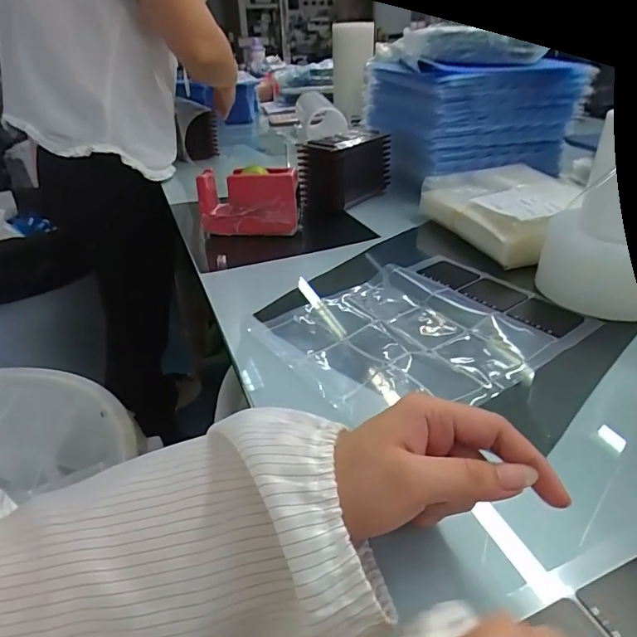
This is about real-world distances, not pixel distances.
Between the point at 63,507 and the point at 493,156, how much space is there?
699 mm

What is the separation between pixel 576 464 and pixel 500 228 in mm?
306

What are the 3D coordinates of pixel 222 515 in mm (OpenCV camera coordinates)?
(-53, 109, 259)

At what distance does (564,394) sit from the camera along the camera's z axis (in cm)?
36.8

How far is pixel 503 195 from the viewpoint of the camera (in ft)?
1.936

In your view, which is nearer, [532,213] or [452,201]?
[532,213]

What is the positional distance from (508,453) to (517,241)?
34.7 cm

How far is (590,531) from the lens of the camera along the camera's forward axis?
0.863 ft

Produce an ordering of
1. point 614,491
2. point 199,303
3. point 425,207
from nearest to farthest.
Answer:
point 614,491, point 425,207, point 199,303

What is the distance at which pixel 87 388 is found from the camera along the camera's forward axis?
694 mm

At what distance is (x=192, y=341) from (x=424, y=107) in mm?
1058

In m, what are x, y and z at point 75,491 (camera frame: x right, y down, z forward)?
(-0.148, 0.105, 0.286)

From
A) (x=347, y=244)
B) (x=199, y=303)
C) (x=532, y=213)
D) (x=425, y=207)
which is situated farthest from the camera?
(x=199, y=303)

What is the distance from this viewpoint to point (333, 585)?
0.643 ft

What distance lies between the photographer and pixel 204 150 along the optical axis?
100.7 centimetres

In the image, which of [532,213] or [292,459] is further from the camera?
[532,213]

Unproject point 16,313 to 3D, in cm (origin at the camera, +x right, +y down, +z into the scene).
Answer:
(-91.7, -1.4, 142.2)

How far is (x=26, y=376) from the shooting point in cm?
71.1

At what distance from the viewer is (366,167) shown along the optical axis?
767 millimetres

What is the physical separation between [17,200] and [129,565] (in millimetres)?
1591

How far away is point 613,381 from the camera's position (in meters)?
0.376

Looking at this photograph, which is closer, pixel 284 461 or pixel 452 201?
pixel 284 461

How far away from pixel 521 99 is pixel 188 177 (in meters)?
0.602
